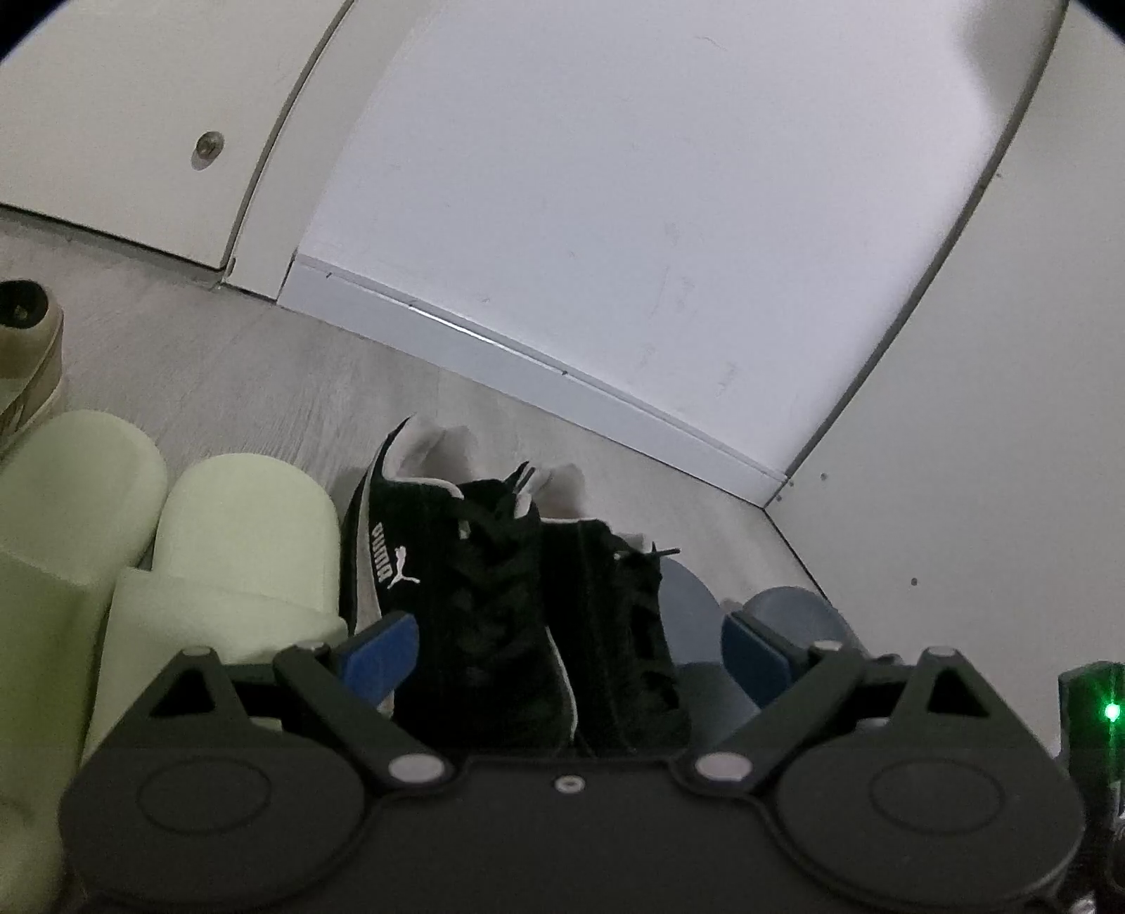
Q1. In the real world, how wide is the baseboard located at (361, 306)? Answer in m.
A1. 0.058 m

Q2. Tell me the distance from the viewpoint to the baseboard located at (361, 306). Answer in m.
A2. 0.501 m

